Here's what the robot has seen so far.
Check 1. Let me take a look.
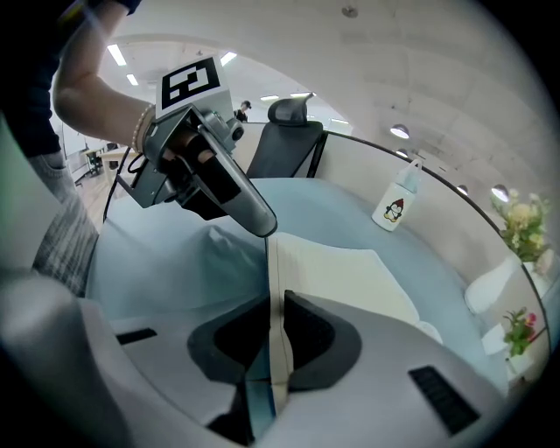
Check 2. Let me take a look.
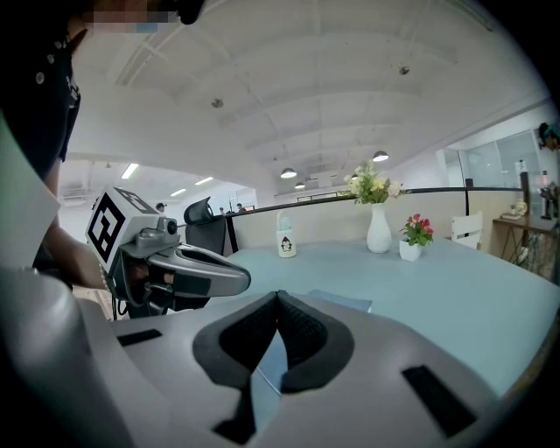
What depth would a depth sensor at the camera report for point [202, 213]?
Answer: 78.8 centimeters
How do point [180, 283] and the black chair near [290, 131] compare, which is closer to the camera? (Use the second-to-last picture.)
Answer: point [180, 283]
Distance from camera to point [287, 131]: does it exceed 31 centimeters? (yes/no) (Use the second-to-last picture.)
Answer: yes
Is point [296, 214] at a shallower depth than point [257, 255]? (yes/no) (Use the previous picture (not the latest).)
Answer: no
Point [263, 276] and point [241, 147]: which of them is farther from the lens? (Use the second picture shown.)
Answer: point [241, 147]
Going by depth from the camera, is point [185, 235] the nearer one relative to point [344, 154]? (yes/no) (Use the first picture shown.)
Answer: yes
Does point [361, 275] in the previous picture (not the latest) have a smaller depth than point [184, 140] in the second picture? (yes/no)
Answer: yes
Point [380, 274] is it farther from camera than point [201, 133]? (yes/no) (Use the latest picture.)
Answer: no
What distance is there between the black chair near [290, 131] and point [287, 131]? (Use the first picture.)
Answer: 2.4 centimeters
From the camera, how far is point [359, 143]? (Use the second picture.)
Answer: 394.0 centimeters
